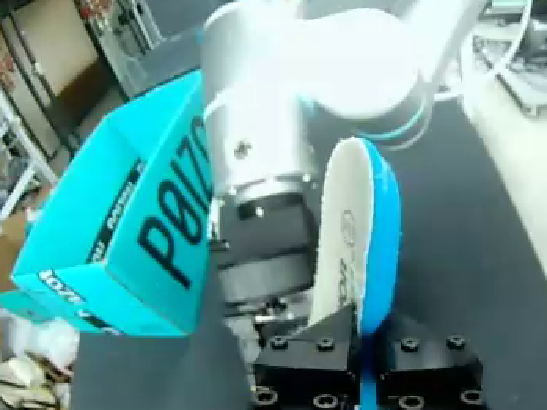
The distance from the camera to the spot at column 538, row 346 is 21.8 cm.
Measured from the camera, the insole seen at column 357, row 247 is 10.7 cm away.
Measured from the camera, the closer of the spot at column 392, row 157 and the spot at column 84, row 255 is the spot at column 392, row 157.
The estimated depth of the spot at column 145, row 398 from the camera is 34.9 cm.
